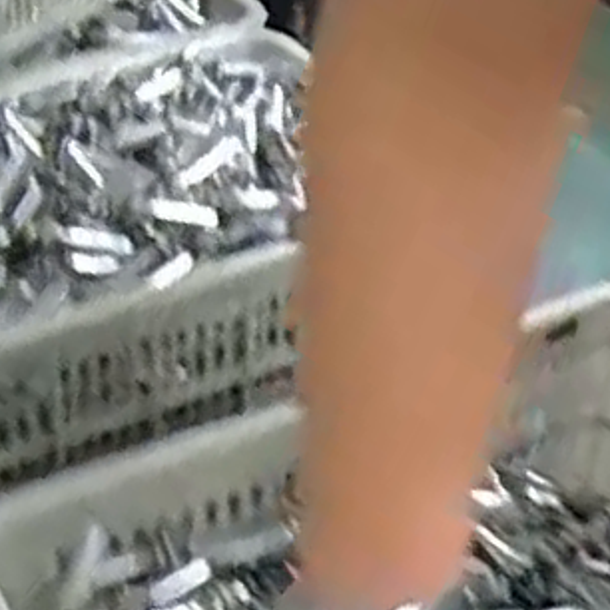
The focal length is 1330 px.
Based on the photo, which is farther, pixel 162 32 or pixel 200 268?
pixel 162 32

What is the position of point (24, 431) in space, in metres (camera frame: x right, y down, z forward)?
(-0.202, 0.091, 0.964)

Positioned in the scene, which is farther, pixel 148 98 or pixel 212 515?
pixel 148 98

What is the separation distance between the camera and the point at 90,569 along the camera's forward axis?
2.600 feet

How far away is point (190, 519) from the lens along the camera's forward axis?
83.9cm

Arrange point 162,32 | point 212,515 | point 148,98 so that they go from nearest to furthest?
point 212,515 → point 148,98 → point 162,32

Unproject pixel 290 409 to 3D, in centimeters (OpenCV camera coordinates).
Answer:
(-1.0, 6.8, 87.9)

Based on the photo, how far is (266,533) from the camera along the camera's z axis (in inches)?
33.67

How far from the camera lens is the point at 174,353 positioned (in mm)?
1014

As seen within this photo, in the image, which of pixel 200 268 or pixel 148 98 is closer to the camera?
pixel 200 268

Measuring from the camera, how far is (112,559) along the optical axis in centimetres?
80.3

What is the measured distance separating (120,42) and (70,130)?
0.24 metres

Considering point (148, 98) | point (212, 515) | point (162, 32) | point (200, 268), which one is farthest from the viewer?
point (162, 32)

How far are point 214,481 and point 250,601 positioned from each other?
76 millimetres

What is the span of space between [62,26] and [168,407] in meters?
0.39

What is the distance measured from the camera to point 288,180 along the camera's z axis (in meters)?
1.06

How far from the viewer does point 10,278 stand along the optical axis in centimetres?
96.4

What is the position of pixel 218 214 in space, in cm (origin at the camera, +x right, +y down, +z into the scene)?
(-6.7, -7.0, 102.2)

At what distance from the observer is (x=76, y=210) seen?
38.76 inches

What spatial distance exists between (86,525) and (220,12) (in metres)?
0.73

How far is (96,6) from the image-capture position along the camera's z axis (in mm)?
1227

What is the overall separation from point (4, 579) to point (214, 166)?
421 mm

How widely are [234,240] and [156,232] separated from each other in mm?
61
